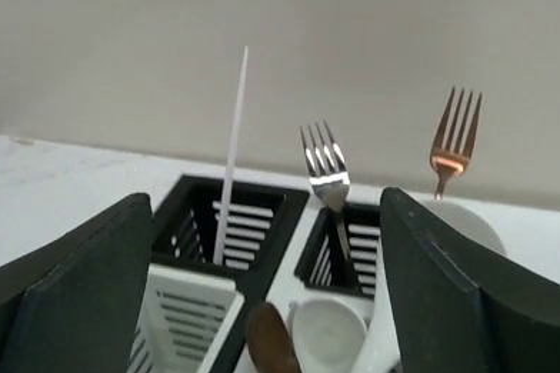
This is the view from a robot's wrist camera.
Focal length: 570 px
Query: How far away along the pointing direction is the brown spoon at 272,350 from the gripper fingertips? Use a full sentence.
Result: The axial distance from the jaws to the brown spoon at 272,350 is 1.5 cm.
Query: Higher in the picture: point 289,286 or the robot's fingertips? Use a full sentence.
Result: The robot's fingertips are higher in the picture.
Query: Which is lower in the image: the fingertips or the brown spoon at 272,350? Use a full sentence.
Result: The brown spoon at 272,350 is lower in the image.
